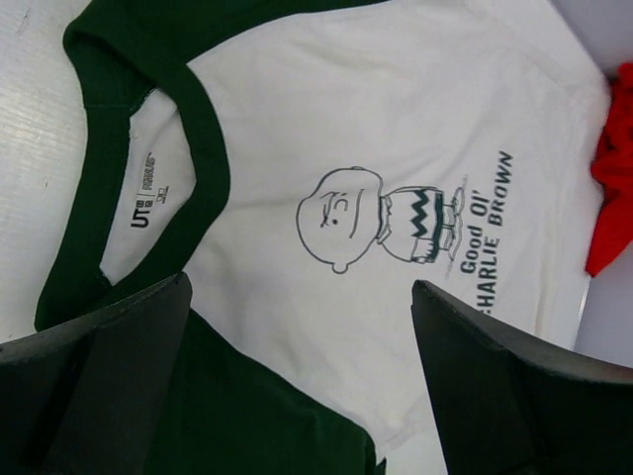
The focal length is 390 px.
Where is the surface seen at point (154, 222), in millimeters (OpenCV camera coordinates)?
(-106, -12, 255)

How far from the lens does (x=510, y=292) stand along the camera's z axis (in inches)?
20.19

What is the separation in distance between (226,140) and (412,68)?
0.208 meters

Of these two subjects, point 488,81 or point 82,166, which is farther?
point 488,81

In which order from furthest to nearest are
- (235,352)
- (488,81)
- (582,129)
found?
(582,129) → (488,81) → (235,352)

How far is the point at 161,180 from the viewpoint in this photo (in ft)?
0.843

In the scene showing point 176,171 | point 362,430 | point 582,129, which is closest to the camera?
point 176,171

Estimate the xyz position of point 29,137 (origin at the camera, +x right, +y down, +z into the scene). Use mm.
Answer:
(-161, -58, 216)

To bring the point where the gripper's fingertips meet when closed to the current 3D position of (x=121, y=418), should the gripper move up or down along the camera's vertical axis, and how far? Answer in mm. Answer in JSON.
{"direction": "down", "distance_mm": 28}

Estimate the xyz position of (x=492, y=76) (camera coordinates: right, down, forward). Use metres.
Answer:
(0.204, -0.189, 0.443)

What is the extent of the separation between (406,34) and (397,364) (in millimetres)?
328

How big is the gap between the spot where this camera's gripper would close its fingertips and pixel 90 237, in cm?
15.8

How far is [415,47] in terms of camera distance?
37.3 centimetres

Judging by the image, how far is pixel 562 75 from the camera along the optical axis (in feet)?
1.748

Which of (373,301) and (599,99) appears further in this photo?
(599,99)

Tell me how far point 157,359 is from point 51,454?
4.5 cm

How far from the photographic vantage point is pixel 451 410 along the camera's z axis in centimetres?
10.6

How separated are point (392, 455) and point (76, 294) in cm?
36.1

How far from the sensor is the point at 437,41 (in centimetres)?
38.9

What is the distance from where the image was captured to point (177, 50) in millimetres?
251

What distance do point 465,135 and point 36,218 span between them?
0.400m

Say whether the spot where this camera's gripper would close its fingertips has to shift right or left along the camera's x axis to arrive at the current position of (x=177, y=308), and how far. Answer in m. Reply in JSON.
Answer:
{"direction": "left", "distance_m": 0.043}

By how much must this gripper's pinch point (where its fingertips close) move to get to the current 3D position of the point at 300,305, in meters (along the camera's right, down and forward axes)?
(-0.007, 0.038, 0.180)

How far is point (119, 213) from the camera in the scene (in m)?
0.244

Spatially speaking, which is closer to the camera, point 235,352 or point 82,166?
point 82,166

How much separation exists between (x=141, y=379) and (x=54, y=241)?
16.3 centimetres

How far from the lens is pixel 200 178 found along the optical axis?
0.267 metres
